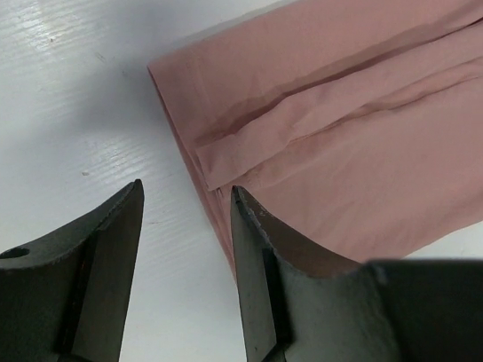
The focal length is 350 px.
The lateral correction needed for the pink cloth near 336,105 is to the right.
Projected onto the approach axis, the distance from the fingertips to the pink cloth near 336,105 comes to 9 centimetres.
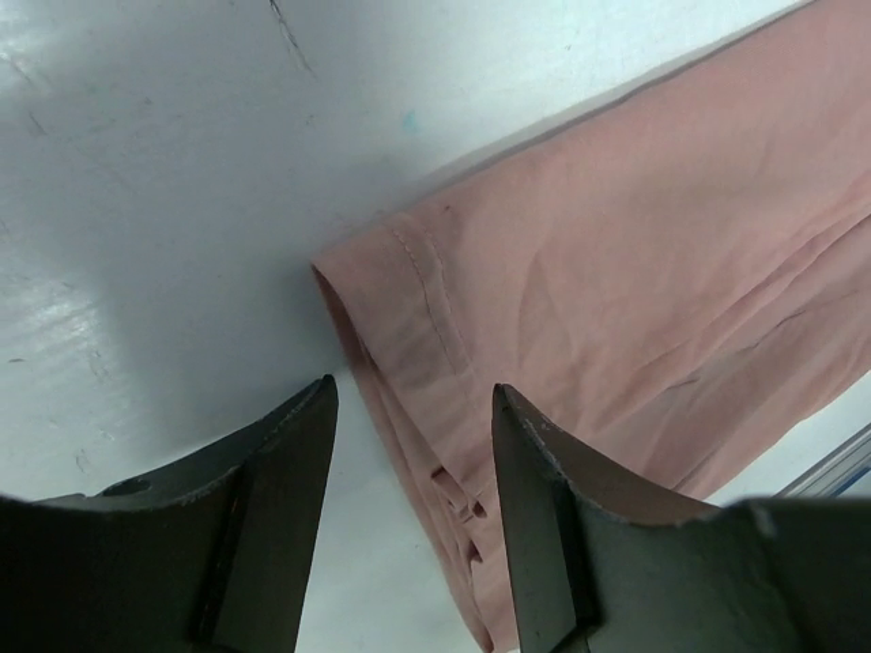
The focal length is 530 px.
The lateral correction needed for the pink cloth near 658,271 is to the right.
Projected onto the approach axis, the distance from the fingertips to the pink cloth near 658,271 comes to 6 centimetres.
